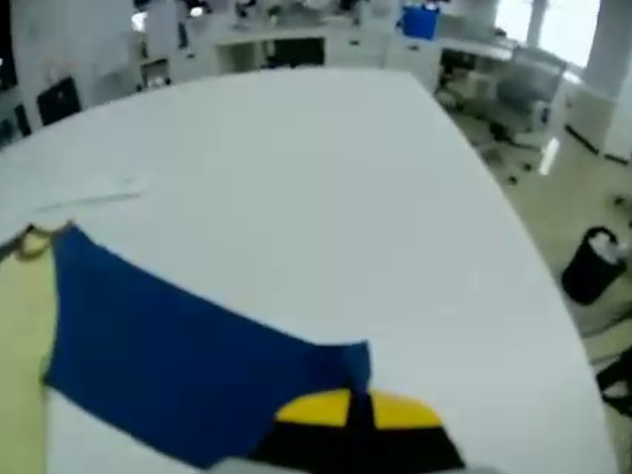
**Question:** depth of the point at (399, 242)
**Answer:** ~26.0 cm

**Question:** Is the camera more than 50 cm away from the point at (326, 241)?
**Answer:** no

**Question:** Is the point at (204, 191) or is the point at (168, 107) the farther one from the camera?
**Answer:** the point at (168, 107)

**Question:** Work out how far the point at (399, 242) is from the point at (168, 107).
**Answer:** ~65.6 cm

**Question:** depth of the point at (418, 57)
**Answer:** ~178.3 cm

**Question:** From the camera, how far is the point at (96, 180)?
**Answer:** ~40.0 cm

